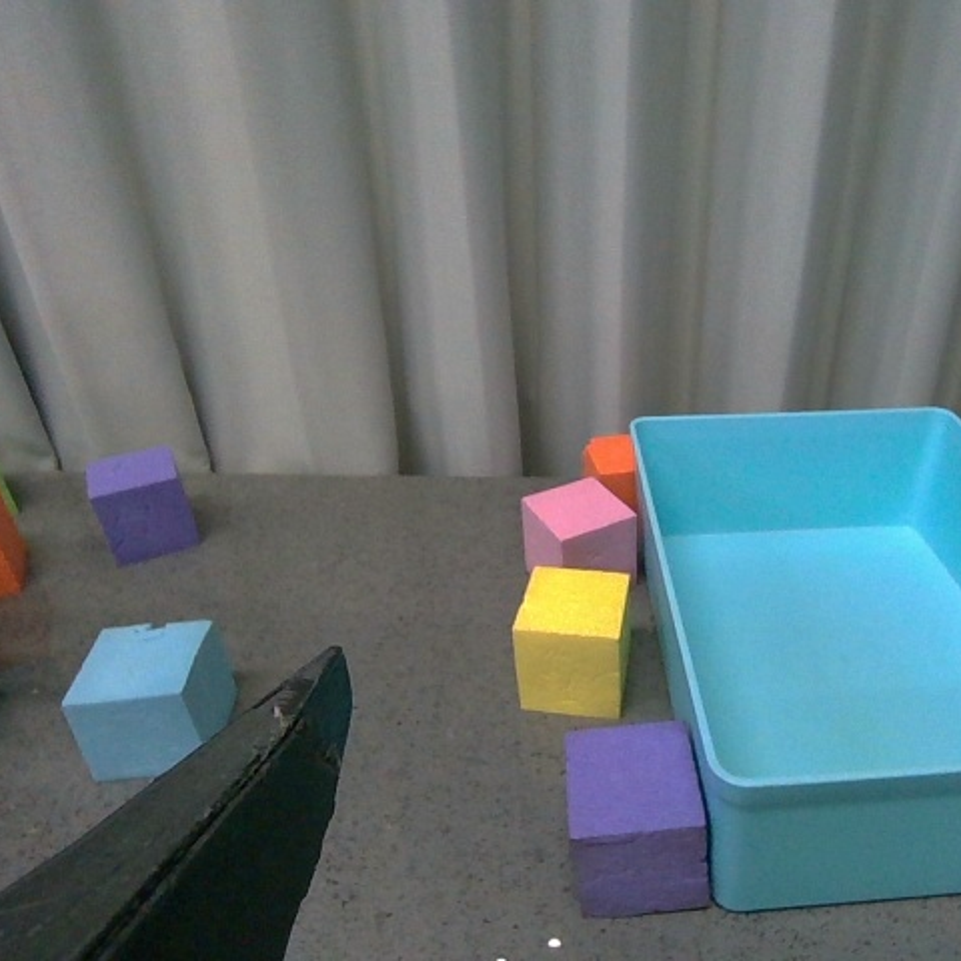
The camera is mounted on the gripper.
For alignment with the marked blue block near (151, 691), what lateral step should the arm take? 0.235 m left
How much space is there between your fingertips and the purple cube near (637, 815)? around 0.263 m
To have my jaws aim straight at the marked blue block near (151, 691), which way in my camera view: up or down? down
if the hand moves 0.4 m straight ahead, does it still fall short of the marked blue block near (151, 691) no
